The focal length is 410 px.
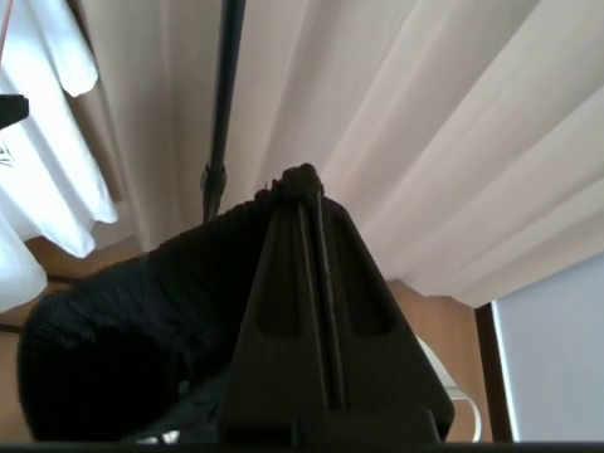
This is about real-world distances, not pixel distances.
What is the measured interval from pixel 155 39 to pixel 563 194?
2.802 ft

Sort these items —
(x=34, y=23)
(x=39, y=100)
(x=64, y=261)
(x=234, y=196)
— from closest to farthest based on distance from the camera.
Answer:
(x=34, y=23), (x=39, y=100), (x=234, y=196), (x=64, y=261)

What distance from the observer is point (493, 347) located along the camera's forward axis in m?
1.396

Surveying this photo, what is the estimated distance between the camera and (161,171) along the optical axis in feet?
3.126

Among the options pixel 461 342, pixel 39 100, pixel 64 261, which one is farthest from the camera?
pixel 461 342

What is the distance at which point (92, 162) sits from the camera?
0.785 m

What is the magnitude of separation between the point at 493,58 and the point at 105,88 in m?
0.588

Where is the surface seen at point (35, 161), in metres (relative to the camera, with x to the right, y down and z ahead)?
(-0.438, -0.107, 0.651)

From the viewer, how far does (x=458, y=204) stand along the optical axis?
957mm

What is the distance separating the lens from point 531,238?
1.083 meters

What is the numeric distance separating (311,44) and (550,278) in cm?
101.5

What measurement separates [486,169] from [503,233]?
305 mm

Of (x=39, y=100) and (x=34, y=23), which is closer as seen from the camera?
(x=34, y=23)

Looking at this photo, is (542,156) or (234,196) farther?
(234,196)

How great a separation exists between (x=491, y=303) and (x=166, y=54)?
1294mm

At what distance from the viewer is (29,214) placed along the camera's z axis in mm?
772

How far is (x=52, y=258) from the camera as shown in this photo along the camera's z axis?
1233 mm

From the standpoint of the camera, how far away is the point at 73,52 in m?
0.581

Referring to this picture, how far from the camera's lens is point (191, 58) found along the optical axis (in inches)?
26.02

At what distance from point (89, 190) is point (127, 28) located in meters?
0.372

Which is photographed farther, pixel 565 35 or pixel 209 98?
pixel 209 98

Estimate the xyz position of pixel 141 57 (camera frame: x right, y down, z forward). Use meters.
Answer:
(-0.262, -0.276, 0.657)

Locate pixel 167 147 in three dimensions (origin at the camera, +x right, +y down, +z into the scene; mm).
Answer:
(-300, -176, 908)
